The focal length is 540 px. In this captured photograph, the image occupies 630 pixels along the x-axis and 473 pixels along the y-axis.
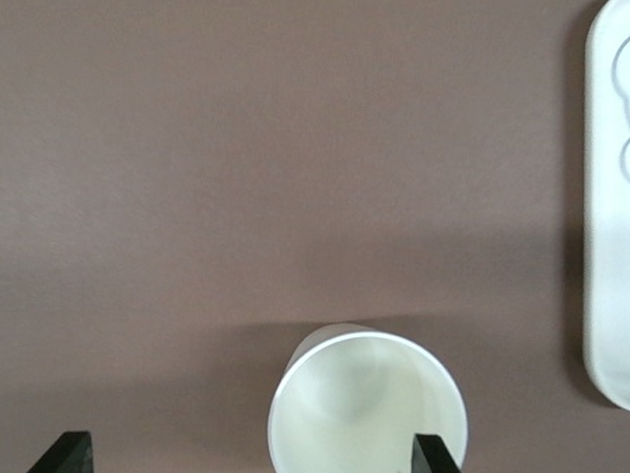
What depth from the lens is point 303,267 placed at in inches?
11.19

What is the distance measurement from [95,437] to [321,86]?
220mm

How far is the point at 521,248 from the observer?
0.29 m

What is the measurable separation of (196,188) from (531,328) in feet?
0.63

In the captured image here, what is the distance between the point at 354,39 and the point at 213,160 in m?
0.10

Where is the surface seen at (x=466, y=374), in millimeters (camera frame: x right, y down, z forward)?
(81, 74, 291)

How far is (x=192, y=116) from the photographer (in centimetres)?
27.9

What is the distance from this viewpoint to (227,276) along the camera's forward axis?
28.1 cm

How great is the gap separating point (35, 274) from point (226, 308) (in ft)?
0.33

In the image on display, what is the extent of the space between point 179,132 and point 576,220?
0.21 m

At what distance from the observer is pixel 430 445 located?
139 millimetres

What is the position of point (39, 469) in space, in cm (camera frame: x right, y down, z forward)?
(-6.5, 5.5, 12.2)

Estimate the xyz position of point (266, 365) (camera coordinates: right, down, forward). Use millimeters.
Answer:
(-26, 68, 283)

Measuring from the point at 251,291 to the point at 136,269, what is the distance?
2.40 inches

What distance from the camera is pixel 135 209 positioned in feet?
0.91

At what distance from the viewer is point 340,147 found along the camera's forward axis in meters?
0.28

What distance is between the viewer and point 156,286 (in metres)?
0.28

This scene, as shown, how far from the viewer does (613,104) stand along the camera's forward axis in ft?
0.96
